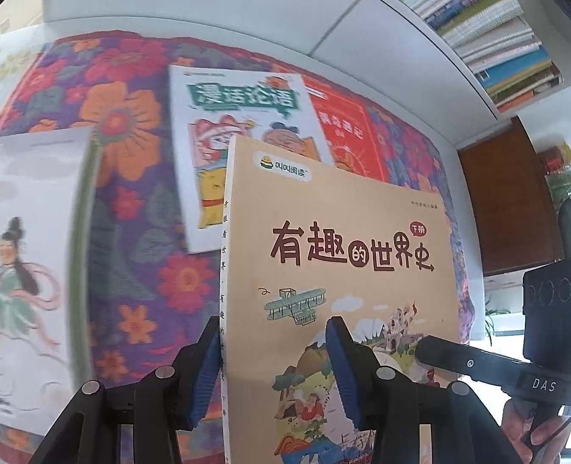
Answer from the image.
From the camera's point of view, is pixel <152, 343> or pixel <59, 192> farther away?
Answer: pixel <152, 343>
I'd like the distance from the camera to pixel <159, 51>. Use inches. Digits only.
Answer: 9.5
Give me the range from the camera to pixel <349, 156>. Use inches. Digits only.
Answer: 13.0
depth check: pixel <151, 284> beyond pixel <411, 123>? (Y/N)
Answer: N
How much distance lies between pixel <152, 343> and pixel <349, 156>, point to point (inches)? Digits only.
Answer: 12.2
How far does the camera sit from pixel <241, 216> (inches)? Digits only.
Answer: 4.6
